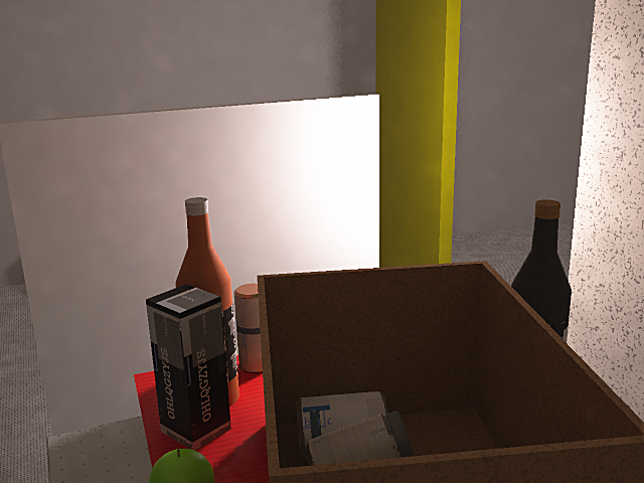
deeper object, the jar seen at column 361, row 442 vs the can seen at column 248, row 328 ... The can
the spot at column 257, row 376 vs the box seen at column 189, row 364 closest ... The box seen at column 189, row 364
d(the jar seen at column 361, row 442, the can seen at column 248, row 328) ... 33cm
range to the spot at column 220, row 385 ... 90cm
